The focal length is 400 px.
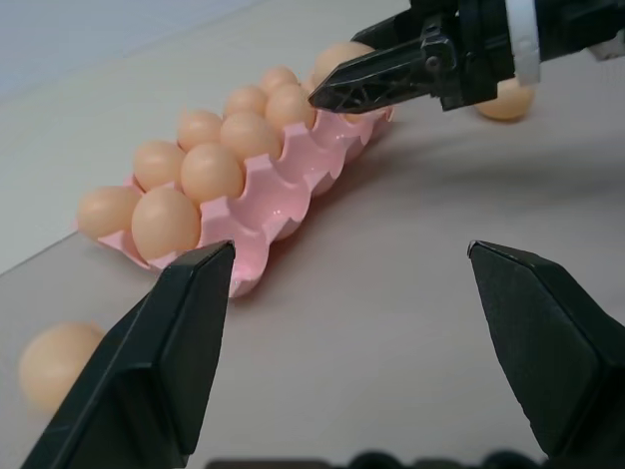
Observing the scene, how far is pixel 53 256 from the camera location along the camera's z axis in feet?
0.910

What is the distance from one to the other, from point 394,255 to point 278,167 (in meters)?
0.098

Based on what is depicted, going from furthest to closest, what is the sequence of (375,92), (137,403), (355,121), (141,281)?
(355,121), (141,281), (375,92), (137,403)

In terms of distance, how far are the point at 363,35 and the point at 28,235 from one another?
11.70 inches

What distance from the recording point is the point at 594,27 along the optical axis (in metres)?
0.160

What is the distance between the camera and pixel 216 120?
0.302m

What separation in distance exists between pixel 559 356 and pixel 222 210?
196mm

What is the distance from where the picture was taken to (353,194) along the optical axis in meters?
0.284

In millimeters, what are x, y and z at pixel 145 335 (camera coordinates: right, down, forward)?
(-27, 16, 64)

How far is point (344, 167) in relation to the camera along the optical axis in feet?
1.016

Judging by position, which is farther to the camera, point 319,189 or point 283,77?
point 283,77

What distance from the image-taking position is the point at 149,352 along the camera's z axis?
0.061 metres

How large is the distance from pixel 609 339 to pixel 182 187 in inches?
9.50

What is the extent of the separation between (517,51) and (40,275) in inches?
12.19

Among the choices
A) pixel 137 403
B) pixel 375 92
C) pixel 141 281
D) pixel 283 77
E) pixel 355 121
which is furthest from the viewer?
pixel 283 77

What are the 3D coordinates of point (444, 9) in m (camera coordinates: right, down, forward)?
(0.064, -0.110, 0.189)

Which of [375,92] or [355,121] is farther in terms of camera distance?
[355,121]

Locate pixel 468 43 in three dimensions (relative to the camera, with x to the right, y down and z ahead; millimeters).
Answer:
(71, -87, 177)

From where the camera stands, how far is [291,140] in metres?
0.284

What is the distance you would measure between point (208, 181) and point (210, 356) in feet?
0.595

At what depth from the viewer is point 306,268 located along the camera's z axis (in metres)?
0.237

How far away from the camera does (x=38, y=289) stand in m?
0.254

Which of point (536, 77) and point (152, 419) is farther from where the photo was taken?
point (536, 77)
